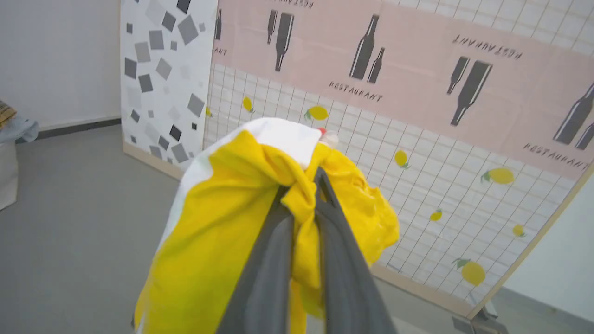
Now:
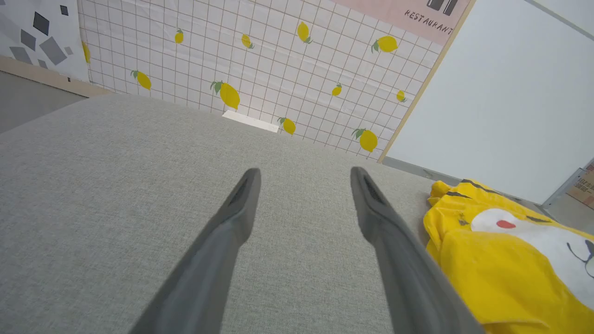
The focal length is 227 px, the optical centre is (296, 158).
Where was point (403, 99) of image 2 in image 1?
[522, 234]
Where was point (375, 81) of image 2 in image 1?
[485, 212]
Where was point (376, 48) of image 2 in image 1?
[486, 178]
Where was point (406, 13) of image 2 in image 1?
[526, 146]
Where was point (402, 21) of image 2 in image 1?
[521, 154]
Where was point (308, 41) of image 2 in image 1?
[405, 166]
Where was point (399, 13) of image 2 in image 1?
[517, 146]
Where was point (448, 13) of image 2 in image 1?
[582, 147]
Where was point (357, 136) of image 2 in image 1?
[459, 266]
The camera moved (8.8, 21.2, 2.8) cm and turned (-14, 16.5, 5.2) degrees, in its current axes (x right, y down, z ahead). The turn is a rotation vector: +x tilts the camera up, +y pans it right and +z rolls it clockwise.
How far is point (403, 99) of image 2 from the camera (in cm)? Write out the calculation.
In image 1: (522, 234)
Lens distortion: too large to triangulate
Depth by eye ≈ 84.6 cm
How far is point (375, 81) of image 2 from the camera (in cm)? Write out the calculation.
In image 1: (485, 212)
Lens distortion: small
Corrected for the turn = (485, 212) rotated by (14, -16.5, -5.2) degrees = (393, 140)
Parallax in y = 140 - 81 = 59 px
Pixels from centre = 140 - 158 = -18 px
Depth = (focal length · move down - pixels from centre · move ahead) / parallax = (227 · 21.2 - (-18) · 2.8) / 59 = (4812.4 - (-50.4)) / 59 = 4862.8 / 59 = 82.4 cm
